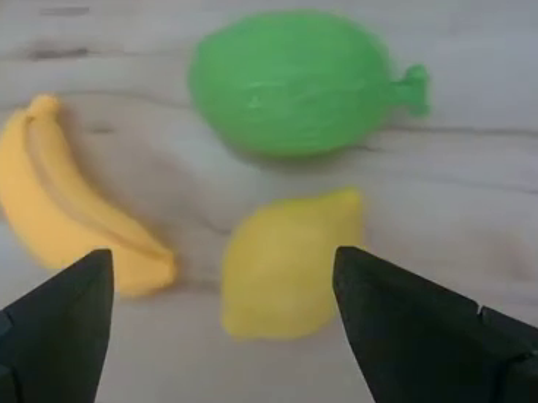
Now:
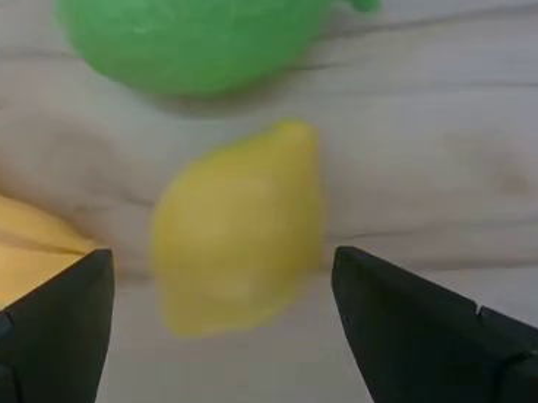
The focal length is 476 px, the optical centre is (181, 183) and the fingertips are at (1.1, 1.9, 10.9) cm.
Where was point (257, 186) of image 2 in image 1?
[312, 233]
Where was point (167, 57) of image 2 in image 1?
[265, 126]
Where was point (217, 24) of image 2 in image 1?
[307, 110]
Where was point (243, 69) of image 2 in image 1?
[319, 143]
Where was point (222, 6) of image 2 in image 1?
[313, 98]
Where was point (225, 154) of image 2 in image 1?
[295, 203]
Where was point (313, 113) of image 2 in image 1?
[365, 184]
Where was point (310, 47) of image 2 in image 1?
[371, 135]
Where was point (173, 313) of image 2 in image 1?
[235, 315]
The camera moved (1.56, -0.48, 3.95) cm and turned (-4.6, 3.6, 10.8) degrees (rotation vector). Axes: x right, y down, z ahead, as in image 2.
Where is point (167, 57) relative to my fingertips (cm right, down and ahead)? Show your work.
In image 1: (265, 126)
Lens distortion: small
Corrected for the turn = (265, 126) rotated by (4.6, -3.6, -10.8) degrees = (220, 76)
Shift in x = 220 - 167 = 53 px
Pixels from centre = 220 - 181 = 39 px
Depth = (focal length · move right - pixels from centre · move ahead) / shift = (476 · 1.56 - 39 · 3.95) / 53 = (742.56 - 154.05) / 53 = 588.51 / 53 = 11.1 cm
Right of the camera = (x - centre x) · depth / focal length = (167 - 181) · 11.1 / 476 = -0.3 cm
Down from the camera = (y - centre y) · depth / focal length = (57 - 183) · 11.1 / 476 = -2.9 cm
From the fingertips = (right, down, depth) - fingertips = (-0.3, -2.9, 11.1) - (1.1, 1.9, 10.9) = (-1.4, -4.8, 0.2) cm
Between the fingers? no
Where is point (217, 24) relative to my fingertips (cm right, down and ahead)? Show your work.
In image 1: (307, 110)
Lens distortion: small
Corrected for the turn = (307, 110) rotated by (4.6, -3.6, -10.8) degrees = (258, 52)
Shift in x = 258 - 217 = 41 px
Pixels from centre = 258 - 181 = 77 px
Depth = (focal length · move right - pixels from centre · move ahead) / shift = (476 · 1.56 - 77 · 3.95) / 41 = (742.56 - 304.15) / 41 = 438.41 / 41 = 10.7 cm
Right of the camera = (x - centre x) · depth / focal length = (217 - 181) · 10.7 / 476 = 0.8 cm
Down from the camera = (y - centre y) · depth / focal length = (24 - 183) · 10.7 / 476 = -3.6 cm
From the fingertips = (right, down, depth) - fingertips = (0.8, -3.6, 10.7) - (1.1, 1.9, 10.9) = (-0.3, -5.5, -0.2) cm
Between the fingers? no
